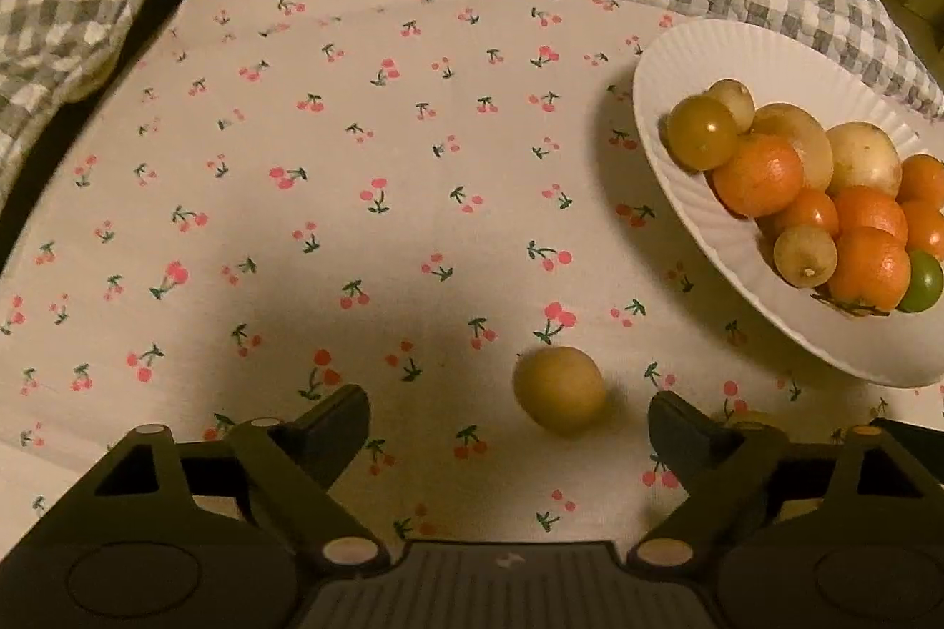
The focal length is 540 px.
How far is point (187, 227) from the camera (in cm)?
19.5
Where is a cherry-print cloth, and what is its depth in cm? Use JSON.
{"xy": [382, 129], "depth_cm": 23.5}
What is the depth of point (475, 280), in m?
0.20
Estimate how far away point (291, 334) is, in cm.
18.1
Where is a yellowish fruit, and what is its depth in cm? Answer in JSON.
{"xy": [559, 389], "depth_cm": 16.6}
